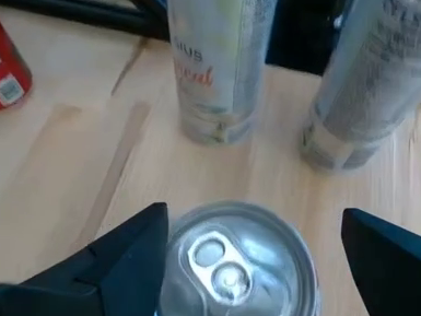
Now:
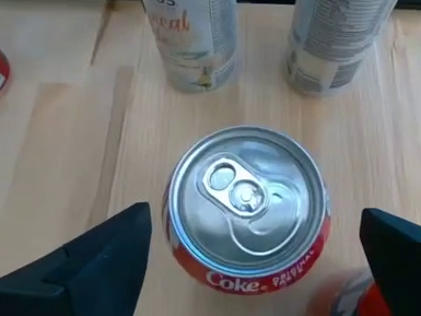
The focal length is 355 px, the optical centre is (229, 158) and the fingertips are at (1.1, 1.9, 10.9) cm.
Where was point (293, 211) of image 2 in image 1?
[277, 310]
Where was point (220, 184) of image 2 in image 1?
[206, 260]
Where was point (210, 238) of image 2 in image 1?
out of view
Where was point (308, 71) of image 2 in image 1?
[323, 147]
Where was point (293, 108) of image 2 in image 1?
[301, 180]
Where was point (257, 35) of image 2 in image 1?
[279, 99]
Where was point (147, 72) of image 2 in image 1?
[162, 113]
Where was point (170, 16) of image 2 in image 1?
[194, 70]
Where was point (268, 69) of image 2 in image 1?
[284, 134]
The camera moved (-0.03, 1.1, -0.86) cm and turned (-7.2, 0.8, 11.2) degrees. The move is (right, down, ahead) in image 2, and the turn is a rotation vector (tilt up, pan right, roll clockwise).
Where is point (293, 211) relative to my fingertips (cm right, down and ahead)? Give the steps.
In image 1: (277, 310)
Lens distortion: small
With the camera's turn undone = (277, 310) rotated by (7.2, -0.8, -11.2) degrees = (293, 249)
Parallax in y = 249 - 211 = 38 px
Pixels from centre = 249 - 158 = 91 px
Depth = (focal length * move down - pixels from centre * move ahead) / parallax = (355 * 1.1 - 91 * (-0.86)) / 38 = (390.5 - (-78.26)) / 38 = 468.76 / 38 = 12.3 cm
Right of the camera = (x - centre x) * depth / focal length = (293 - 229) * 12.3 / 355 = 2.2 cm
Down from the camera = (y - centre y) * depth / focal length = (211 - 158) * 12.3 / 355 = 1.8 cm
From the fingertips = (right, down, depth) - fingertips = (2.2, 1.8, 12.3) - (1.1, 1.9, 10.9) = (1.1, -0.1, 1.4) cm
If I closed now, would that point be between the fingertips? maybe
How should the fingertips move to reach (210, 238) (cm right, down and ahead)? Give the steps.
In image 1: out of view, so can't triangulate
Depth ~ 12.0 cm
Right of the camera = (x - centre x) * depth / focal length = (210 - 229) * 12.0 / 355 = -0.6 cm
Down from the camera = (y - centre y) * depth / focal length = (238 - 158) * 12.0 / 355 = 2.7 cm
From the fingertips = (right, down, depth) - fingertips = (-0.6, 2.7, 12.0) - (1.1, 1.9, 10.9) = (-1.7, 0.8, 1.1) cm
If I closed now, would that point be between the fingertips? maybe
